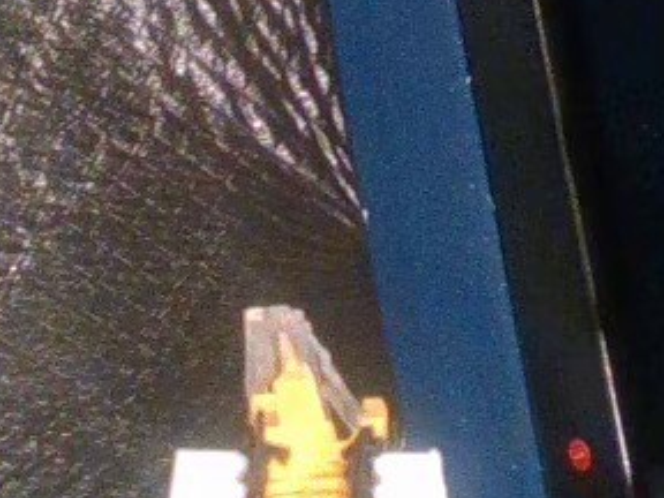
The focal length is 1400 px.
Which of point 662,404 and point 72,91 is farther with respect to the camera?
point 662,404

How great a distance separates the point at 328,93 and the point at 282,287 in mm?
62

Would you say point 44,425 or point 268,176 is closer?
point 44,425

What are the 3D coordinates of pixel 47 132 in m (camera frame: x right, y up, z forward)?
(-0.078, 0.032, 0.382)

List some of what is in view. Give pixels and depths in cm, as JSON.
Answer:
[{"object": "blue ledge", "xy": [411, 167], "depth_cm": 47.2}, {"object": "small red light", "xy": [579, 450], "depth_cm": 47.7}]

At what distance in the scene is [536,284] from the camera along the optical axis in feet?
1.579

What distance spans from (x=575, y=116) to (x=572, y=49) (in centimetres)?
2.2

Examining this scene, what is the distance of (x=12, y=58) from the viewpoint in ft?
1.241

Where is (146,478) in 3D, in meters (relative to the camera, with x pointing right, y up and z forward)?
(-0.050, -0.062, 0.386)

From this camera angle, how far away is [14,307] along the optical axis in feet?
1.223

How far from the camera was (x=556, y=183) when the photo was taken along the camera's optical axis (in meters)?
0.473

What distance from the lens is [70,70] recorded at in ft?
1.269

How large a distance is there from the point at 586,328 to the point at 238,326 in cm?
13.0

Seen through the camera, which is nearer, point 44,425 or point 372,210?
point 44,425

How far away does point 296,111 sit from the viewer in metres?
0.423

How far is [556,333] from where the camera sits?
0.478 m

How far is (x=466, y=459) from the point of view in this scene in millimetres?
474

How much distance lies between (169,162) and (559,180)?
0.143 meters
